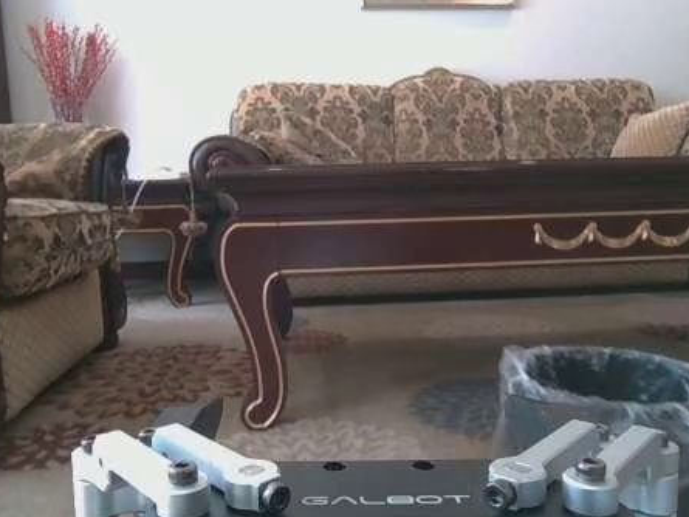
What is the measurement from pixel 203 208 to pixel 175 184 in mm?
162

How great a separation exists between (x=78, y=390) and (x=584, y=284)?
187.5 cm

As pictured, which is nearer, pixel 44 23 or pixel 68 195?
pixel 68 195

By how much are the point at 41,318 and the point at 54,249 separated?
0.167 meters

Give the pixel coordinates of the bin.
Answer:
(610, 387)

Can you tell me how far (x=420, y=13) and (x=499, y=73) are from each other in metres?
0.512

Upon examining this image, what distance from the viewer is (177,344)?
1825 millimetres

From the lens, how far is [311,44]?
10.147 feet

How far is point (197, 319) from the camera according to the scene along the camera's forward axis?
215.9cm

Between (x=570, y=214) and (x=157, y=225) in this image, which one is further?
(x=157, y=225)

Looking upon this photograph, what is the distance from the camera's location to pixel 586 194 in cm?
117.6

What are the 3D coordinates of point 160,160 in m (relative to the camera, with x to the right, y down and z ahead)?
(-0.933, -0.497, 3.068)

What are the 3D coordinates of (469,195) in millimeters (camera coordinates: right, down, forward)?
(236, -118, 1156)

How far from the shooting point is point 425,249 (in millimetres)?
1169

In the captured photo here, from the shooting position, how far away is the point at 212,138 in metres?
2.227

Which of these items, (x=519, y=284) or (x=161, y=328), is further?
(x=519, y=284)

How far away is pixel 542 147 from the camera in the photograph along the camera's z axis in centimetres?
285.8

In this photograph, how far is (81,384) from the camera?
1462mm
